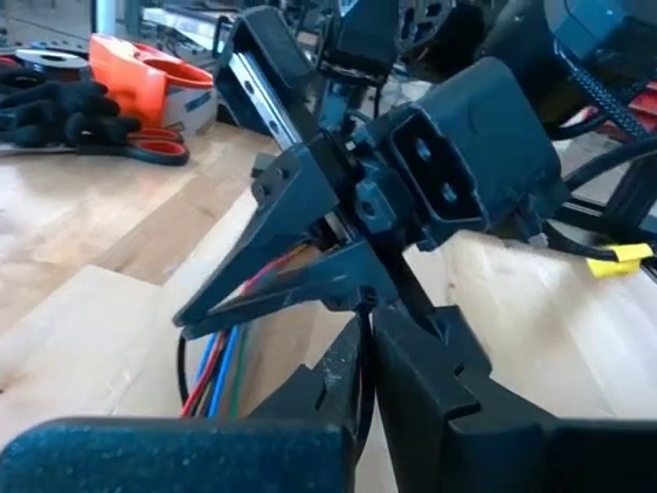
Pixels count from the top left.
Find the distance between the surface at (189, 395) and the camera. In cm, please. 18.7 cm
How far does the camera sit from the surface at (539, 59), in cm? 17.3 cm
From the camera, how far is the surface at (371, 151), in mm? 179 mm
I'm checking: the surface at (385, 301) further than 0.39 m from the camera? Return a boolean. false
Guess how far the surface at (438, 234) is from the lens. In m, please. 0.179 m
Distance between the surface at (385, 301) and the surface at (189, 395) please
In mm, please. 92 mm
